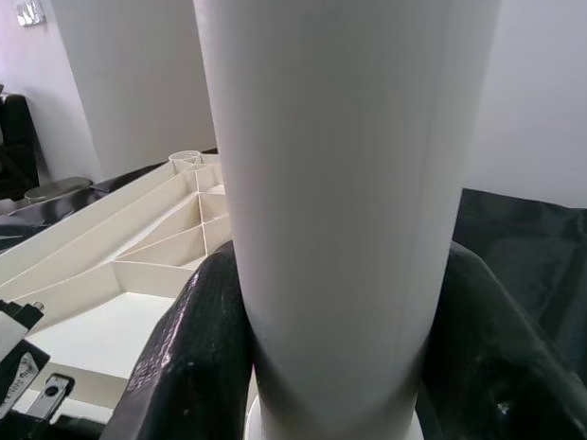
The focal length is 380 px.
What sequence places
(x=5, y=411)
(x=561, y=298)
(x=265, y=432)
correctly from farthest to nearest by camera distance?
1. (x=561, y=298)
2. (x=5, y=411)
3. (x=265, y=432)

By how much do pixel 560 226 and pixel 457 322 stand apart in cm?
52.2

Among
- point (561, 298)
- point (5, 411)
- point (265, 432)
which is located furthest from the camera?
point (561, 298)

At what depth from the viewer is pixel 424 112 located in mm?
51

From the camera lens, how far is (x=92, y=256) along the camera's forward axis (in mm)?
417

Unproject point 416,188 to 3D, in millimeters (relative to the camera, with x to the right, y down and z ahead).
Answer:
(17, -4, 53)

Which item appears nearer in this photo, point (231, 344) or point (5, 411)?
point (231, 344)

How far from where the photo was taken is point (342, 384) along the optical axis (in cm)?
6.3

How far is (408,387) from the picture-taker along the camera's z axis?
69 mm

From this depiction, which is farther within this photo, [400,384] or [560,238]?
[560,238]

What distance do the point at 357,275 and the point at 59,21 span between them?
1121mm

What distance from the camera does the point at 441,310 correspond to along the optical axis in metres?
0.066

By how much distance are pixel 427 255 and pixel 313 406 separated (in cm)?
3.3

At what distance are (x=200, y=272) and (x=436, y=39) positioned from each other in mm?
53

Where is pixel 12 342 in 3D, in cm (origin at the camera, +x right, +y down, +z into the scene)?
(-11.8, 5.2, 16.3)

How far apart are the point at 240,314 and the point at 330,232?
2.3 centimetres

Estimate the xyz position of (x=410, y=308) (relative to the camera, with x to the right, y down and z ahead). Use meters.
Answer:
(0.018, 0.014, 0.060)

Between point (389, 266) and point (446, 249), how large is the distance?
0.012 m

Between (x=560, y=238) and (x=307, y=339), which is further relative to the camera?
(x=560, y=238)

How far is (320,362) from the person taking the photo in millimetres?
61

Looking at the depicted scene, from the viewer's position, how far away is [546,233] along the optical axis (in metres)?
0.479

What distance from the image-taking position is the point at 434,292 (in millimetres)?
62

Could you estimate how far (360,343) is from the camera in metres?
0.059
